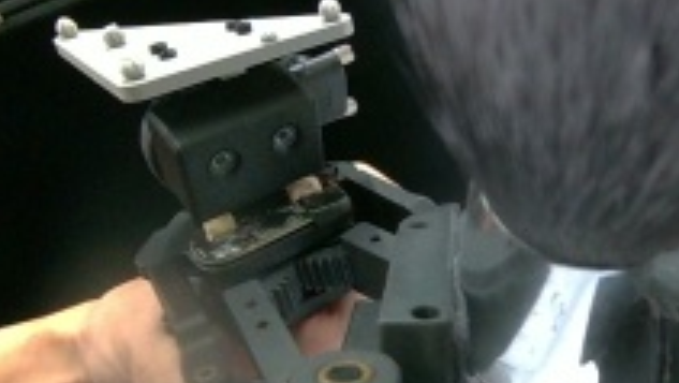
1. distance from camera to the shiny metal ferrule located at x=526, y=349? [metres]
0.085 metres
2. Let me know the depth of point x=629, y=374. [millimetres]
79 millimetres
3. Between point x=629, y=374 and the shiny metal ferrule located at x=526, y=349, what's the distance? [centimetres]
1.3 centimetres
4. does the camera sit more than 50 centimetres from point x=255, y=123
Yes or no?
no
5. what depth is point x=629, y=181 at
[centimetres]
5.7 centimetres
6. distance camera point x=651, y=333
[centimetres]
7.2 centimetres
